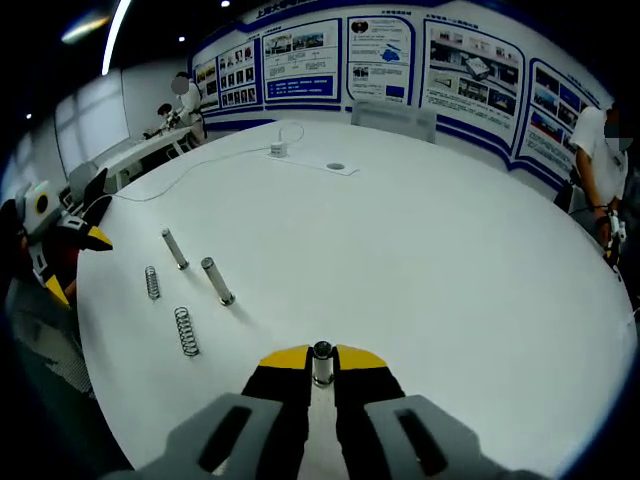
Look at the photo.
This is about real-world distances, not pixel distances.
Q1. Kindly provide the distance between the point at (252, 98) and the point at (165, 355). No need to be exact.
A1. 335 cm

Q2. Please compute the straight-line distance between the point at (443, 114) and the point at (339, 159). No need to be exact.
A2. 170 cm

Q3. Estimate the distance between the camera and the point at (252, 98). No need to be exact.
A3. 242 cm

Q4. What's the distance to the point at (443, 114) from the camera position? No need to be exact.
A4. 141 cm

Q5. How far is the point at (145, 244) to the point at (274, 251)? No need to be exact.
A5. 24 cm

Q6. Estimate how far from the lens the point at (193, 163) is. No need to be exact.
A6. 55 cm

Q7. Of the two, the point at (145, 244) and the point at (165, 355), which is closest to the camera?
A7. The point at (165, 355)

